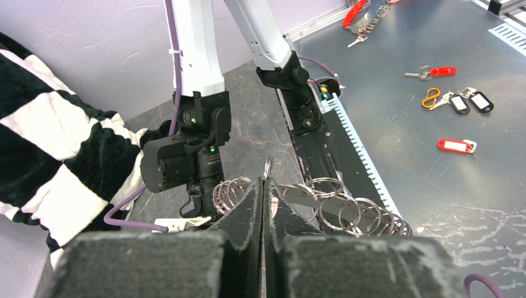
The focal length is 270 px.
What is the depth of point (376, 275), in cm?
3.1
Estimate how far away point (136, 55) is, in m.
0.805
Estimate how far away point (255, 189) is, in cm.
12.4
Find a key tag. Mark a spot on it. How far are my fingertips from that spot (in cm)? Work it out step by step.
Where the fingertips would meet: pixel (263, 183), depth ~ 14.9 cm
Key tag: pixel (482, 103), depth ~ 46.9 cm
Forward = object depth - fingertip depth = 46.9 - 14.9 = 32.0 cm
Right of the fingertips ~ 38.3 cm
Down from the fingertips ~ -10.0 cm
Total distance = sqrt(forward**2 + right**2 + down**2) = sqrt(32.0**2 + 38.3**2 + (-10.0)**2) = 50.9 cm
